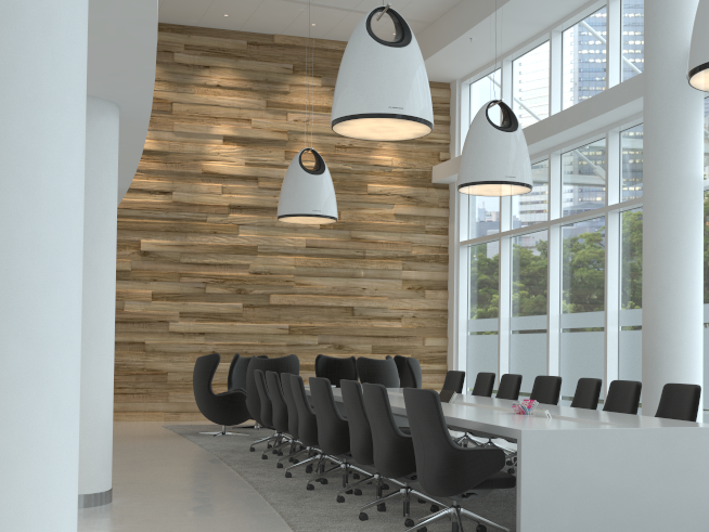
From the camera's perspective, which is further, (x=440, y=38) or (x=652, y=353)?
(x=440, y=38)

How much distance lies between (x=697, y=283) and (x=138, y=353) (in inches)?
372

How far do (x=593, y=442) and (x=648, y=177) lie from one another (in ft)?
18.3

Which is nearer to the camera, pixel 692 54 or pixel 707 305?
pixel 692 54

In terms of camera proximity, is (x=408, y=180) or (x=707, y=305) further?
(x=408, y=180)

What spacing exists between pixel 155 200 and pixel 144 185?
30 cm

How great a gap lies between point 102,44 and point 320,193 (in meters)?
7.57

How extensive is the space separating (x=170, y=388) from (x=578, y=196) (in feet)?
24.3

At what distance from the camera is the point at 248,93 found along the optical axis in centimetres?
1695

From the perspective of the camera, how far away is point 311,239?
16.9 metres

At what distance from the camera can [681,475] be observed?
5.87 m

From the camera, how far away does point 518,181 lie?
1078 cm

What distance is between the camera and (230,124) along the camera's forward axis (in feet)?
55.2

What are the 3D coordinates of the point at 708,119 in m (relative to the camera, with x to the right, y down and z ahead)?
(4.11, -1.70, 11.07)

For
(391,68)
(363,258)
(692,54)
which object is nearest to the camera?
(692,54)

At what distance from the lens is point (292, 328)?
16.7 meters

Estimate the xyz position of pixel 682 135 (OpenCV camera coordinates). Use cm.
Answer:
(357, -142, 1039)

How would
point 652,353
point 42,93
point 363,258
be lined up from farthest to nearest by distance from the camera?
point 363,258
point 652,353
point 42,93

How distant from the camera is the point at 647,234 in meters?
10.5

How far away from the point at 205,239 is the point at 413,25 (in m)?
5.04

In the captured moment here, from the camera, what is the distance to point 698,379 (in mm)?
10225

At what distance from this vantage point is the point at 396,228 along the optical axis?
56.8 ft

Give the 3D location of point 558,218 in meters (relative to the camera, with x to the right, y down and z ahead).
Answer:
(3.01, -0.70, 14.08)
